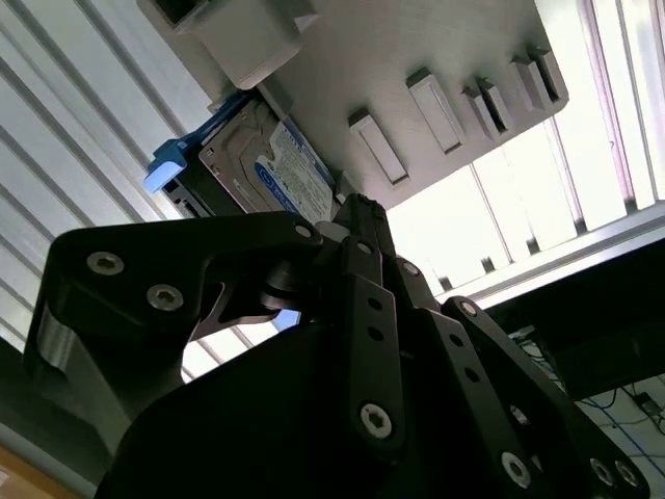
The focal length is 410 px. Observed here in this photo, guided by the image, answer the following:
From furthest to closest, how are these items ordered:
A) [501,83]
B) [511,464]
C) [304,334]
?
[501,83] → [304,334] → [511,464]

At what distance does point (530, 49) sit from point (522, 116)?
1.71 inches

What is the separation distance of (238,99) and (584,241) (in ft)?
0.982

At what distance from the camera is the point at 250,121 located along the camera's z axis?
8.47 inches

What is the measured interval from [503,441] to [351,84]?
0.829 feet

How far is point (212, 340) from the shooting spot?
413mm

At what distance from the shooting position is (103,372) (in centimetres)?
7.0

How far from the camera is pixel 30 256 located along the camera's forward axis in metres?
0.364

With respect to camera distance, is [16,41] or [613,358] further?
[613,358]

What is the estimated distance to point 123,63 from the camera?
28.2 cm

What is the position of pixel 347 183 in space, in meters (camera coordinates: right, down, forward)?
(0.012, -0.048, 0.308)

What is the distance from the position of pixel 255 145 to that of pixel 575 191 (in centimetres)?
25.8

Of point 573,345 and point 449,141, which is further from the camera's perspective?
point 573,345

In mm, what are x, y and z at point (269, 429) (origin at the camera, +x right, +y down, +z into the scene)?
(-10, 29, 64)

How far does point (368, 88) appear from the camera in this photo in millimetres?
279

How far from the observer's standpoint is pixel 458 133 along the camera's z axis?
0.285m

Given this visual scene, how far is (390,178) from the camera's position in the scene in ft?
0.997

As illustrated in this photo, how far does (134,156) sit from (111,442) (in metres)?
0.291

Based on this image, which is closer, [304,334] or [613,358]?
[304,334]

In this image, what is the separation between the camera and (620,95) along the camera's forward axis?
0.928 ft

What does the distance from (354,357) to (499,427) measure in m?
0.028

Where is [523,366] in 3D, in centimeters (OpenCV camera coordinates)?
(4.8, 3.0, 10.3)

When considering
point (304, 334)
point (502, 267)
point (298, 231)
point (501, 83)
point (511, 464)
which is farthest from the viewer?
point (502, 267)
